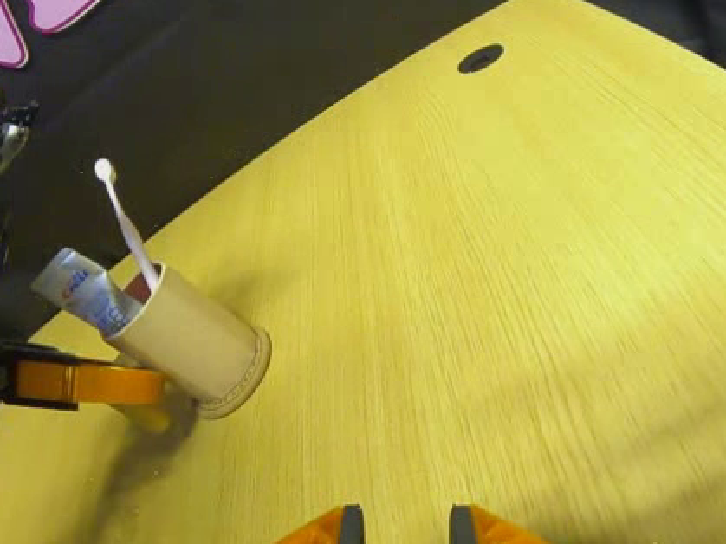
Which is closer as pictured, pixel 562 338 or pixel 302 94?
pixel 562 338

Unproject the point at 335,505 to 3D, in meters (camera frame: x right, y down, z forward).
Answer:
(-0.016, 0.142, 0.277)

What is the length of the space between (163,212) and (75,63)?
28.2 cm

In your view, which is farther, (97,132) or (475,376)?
(97,132)

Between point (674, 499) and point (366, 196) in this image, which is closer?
point (674, 499)

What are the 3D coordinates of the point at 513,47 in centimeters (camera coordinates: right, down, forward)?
(14.9, -25.4, 50.2)

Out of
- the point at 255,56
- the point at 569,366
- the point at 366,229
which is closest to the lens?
the point at 569,366

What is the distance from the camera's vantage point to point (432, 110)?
1.677 ft

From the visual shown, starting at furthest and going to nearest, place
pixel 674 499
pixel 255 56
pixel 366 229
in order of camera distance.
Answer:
pixel 255 56 > pixel 366 229 > pixel 674 499

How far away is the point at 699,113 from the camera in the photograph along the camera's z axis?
0.938ft

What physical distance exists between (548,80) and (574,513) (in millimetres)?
378

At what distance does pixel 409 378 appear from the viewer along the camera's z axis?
30.7 cm

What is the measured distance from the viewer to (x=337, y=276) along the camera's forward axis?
1.397 feet

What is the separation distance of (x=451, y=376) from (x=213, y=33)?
1.743ft

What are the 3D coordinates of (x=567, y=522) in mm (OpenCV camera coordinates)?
(82, 115, 193)

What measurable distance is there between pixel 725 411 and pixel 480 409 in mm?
118

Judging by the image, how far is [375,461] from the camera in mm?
281

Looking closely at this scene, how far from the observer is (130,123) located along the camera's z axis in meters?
0.648

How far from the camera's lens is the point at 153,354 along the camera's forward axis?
14.63 inches

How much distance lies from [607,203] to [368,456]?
20.9cm

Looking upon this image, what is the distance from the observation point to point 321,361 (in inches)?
14.44

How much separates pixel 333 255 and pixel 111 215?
461 millimetres

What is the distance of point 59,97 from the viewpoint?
1.937 feet
